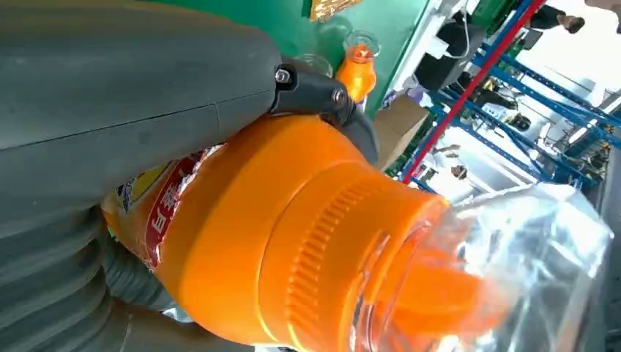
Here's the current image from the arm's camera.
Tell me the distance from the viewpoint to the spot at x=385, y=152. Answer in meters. Somewhere near 0.974 meters.
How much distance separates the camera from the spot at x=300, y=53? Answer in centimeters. 45.2 centimeters or so.
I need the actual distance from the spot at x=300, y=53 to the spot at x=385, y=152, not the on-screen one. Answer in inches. Straight line: 22.9 inches.
